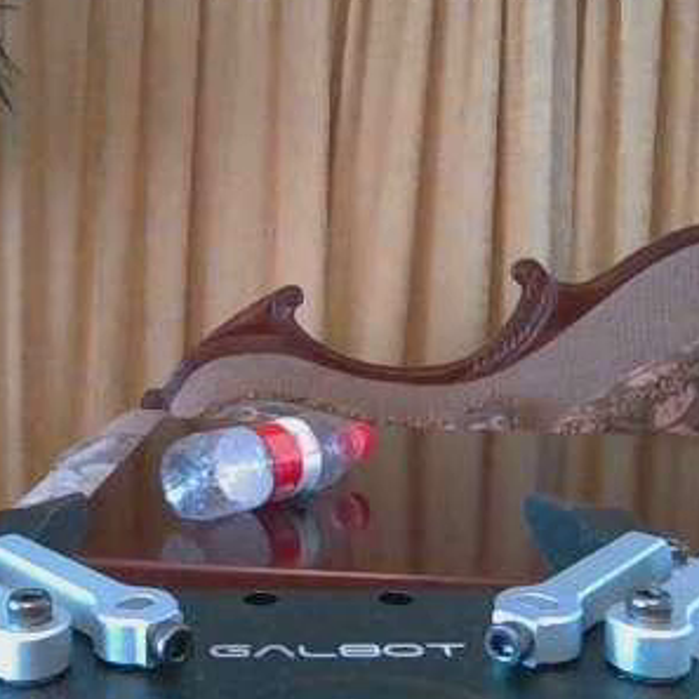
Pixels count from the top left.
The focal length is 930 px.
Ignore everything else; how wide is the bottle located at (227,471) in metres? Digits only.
0.058

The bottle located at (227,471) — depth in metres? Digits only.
0.671

